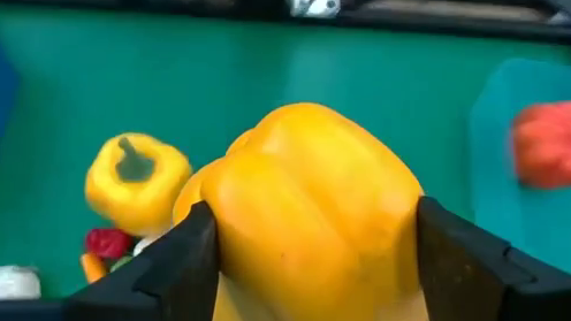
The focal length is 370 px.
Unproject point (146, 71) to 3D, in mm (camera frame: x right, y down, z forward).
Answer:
(-152, -97, 397)

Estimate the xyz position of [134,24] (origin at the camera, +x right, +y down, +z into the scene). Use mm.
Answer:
(-175, -157, 416)

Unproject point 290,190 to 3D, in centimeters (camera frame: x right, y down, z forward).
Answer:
(0.1, 0.8, 9.5)

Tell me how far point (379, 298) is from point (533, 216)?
1.167 ft

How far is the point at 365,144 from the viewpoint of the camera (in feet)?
0.337

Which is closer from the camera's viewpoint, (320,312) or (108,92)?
(320,312)

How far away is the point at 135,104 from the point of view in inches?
14.95

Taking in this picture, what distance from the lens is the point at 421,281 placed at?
85 mm

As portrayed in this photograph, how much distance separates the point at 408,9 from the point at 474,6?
0.269 ft

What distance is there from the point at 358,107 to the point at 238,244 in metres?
0.338

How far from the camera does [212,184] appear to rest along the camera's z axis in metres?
0.099

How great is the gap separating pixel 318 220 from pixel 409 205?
0.079 ft

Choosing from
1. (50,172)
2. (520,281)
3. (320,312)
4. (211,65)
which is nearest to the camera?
(520,281)

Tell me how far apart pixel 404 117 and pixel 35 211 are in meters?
0.380

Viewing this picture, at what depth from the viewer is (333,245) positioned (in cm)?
9.0

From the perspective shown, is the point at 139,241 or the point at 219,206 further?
the point at 139,241

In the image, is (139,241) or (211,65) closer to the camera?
(139,241)

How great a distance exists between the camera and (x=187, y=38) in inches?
16.47

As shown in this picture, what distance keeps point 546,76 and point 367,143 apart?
14.04 inches

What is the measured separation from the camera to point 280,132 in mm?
105

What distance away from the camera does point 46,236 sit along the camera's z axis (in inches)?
12.63

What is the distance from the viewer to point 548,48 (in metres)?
0.461

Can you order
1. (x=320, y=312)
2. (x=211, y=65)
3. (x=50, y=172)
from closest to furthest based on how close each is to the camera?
(x=320, y=312) < (x=50, y=172) < (x=211, y=65)
